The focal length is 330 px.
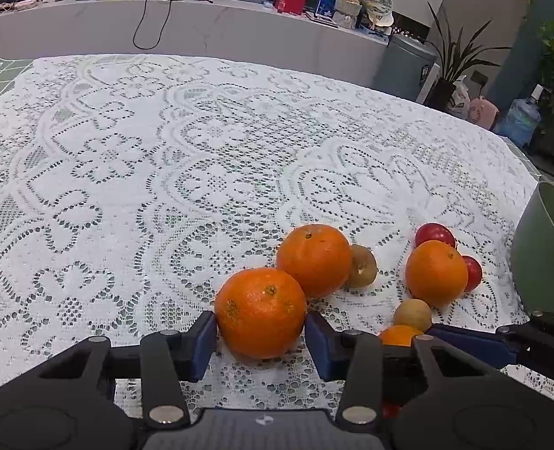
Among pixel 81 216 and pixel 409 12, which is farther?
pixel 409 12

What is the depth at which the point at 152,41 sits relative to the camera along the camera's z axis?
1335mm

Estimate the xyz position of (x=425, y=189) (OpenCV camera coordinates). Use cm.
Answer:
(16.0, -4.0, 32.9)

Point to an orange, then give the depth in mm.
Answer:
(261, 311), 138 mm

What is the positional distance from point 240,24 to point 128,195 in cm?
148.7

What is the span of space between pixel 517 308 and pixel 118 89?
47.6 centimetres

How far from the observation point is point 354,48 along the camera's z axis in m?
1.527

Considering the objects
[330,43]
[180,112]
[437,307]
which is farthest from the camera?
[330,43]

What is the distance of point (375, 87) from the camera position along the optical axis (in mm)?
1618

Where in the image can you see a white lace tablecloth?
(130, 167)

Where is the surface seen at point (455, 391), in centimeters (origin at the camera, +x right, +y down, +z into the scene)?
(4.2, 3.8, 6.1)

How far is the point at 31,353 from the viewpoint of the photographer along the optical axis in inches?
5.00

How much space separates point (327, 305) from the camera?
0.199 m

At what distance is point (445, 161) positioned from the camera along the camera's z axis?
399 mm

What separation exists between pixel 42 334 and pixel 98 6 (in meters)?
1.638

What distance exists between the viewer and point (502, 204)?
37.1cm

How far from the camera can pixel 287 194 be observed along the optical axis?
10.31 inches

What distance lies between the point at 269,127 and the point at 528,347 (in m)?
0.295

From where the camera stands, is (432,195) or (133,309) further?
(432,195)
